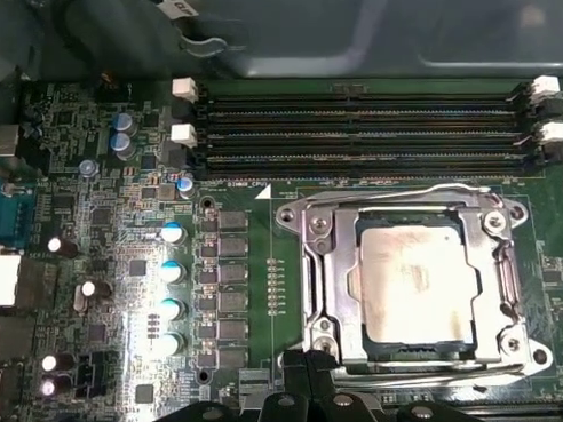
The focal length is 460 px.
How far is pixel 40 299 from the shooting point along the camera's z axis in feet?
0.54

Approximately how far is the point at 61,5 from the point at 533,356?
0.685 ft

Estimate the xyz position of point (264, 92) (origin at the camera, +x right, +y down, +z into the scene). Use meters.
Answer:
(-0.007, -0.052, 0.196)

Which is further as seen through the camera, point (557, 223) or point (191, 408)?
point (557, 223)

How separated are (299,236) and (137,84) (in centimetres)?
9.7

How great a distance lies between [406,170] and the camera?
0.19 m

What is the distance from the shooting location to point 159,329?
6.76 inches

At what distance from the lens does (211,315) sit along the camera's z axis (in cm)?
17.3

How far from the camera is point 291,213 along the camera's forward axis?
18.4 centimetres

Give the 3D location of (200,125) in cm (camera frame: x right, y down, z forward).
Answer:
(-3.2, -3.5, 18.2)

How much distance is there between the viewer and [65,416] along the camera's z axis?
0.537 feet

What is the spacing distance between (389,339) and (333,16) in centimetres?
12.0

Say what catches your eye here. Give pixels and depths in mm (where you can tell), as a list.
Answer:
- green motherboard [110, 296]: 175 mm
- cpu cover [318, 271]: 174 mm
- thin wire lever [437, 186]

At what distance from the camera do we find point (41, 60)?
178 mm

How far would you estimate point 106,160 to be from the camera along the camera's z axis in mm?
188

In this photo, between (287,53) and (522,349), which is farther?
(287,53)

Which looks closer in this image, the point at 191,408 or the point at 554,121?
the point at 191,408

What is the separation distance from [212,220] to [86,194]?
53 millimetres
